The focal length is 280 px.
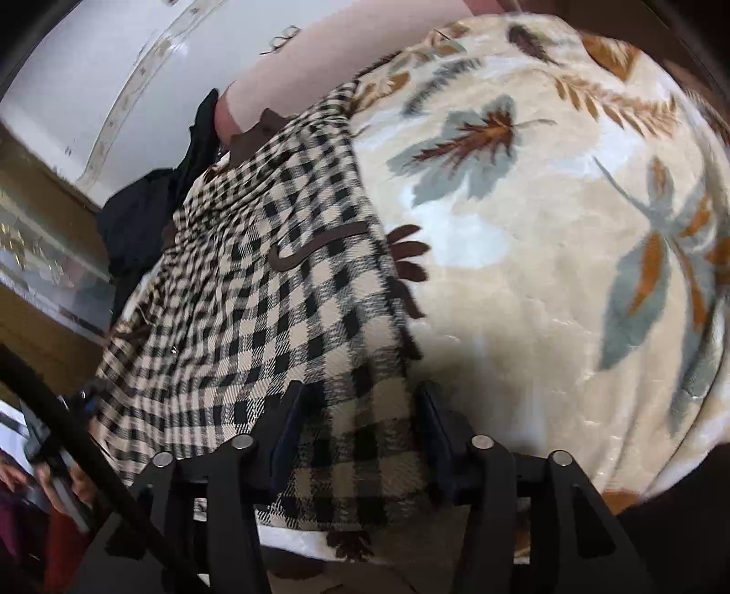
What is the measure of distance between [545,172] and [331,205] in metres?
0.163

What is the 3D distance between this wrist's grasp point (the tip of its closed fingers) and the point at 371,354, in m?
0.018

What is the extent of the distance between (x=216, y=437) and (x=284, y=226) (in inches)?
7.45

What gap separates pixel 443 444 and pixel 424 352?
0.058 m

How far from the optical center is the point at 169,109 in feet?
2.095

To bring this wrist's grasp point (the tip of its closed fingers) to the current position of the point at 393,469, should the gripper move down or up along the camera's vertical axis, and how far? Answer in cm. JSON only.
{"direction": "down", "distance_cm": 2.6}

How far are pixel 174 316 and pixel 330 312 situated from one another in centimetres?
26.2

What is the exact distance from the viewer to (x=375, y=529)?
10.0 cm

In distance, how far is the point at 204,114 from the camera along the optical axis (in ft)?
1.847

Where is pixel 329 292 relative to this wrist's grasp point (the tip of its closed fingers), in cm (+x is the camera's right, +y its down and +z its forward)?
(-1.9, -4.9, 3.7)

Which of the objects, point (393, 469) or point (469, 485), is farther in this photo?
point (393, 469)

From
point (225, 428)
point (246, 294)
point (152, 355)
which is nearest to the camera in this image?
point (225, 428)

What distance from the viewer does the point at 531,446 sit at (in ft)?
0.283

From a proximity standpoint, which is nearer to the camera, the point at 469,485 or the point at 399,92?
the point at 469,485

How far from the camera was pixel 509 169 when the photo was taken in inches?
5.95

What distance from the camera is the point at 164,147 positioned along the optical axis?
2.517 feet

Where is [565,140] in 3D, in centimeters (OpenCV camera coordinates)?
(15.0, -12.6, 13.4)

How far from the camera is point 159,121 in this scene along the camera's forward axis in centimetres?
66.8

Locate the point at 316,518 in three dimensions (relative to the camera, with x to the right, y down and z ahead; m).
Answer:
(-0.020, 0.095, 0.104)

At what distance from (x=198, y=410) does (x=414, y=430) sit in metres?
0.178

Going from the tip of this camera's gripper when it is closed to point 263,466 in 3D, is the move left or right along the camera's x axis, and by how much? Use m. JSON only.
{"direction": "left", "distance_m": 0.028}

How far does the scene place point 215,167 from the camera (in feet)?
1.831

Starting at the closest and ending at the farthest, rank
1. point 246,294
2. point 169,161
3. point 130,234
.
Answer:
point 246,294 → point 130,234 → point 169,161

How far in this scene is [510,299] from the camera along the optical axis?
119 millimetres

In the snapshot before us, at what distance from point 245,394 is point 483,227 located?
0.588 ft

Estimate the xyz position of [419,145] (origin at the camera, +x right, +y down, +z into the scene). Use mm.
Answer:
(53, -149, 214)
